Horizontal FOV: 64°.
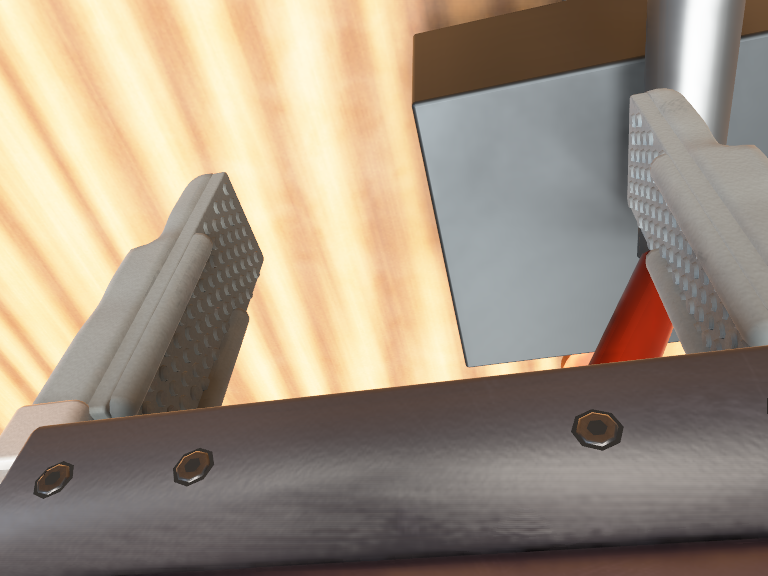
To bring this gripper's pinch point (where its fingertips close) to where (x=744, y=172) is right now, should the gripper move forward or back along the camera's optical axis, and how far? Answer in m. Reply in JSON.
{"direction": "back", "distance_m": 0.050}

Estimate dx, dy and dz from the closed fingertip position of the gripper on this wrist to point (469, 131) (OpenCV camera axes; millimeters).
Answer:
(25, -40, 103)

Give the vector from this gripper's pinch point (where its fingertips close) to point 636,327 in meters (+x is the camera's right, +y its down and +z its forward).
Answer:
(0.081, 0.040, 0.071)

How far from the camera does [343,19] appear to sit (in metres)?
0.333

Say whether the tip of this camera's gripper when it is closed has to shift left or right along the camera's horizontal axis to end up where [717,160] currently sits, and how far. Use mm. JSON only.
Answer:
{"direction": "right", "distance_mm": 47}

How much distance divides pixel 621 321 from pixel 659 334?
0.014 metres

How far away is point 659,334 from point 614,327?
0.016 m

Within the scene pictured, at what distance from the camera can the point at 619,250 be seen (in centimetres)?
28.9

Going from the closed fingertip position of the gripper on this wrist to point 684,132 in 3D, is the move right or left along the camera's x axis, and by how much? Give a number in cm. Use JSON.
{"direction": "right", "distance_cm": 4.7}

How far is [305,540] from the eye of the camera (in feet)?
0.190

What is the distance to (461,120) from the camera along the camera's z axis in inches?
9.89

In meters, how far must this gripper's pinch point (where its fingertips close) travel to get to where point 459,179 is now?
0.122

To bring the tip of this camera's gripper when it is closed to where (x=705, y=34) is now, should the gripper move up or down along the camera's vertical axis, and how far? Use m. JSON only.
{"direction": "up", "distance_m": 0.055}

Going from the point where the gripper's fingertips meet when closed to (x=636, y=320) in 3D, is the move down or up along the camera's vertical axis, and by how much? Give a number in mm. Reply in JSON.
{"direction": "down", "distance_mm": 37}

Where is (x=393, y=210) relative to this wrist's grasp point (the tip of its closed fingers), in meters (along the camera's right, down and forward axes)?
(-0.004, -0.027, 0.259)

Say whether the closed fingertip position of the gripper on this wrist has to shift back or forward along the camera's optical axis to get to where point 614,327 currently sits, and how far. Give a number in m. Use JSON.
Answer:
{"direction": "forward", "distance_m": 0.075}

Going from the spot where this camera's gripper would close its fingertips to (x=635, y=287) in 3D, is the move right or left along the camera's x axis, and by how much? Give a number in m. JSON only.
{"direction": "right", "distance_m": 0.088}

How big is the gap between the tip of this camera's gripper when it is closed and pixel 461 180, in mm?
122

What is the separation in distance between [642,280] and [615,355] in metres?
0.043

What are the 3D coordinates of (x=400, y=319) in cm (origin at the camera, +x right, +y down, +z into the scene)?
(1.3, 2.4, 47.3)
